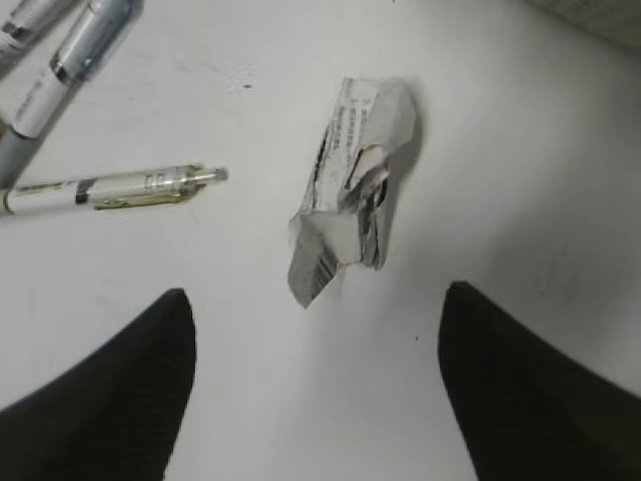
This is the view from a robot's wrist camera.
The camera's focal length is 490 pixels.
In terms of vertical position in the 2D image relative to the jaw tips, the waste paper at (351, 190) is further up.
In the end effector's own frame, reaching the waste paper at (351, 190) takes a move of 1.3 centimetres right, 1.2 centimetres up and 6.2 centimetres forward.
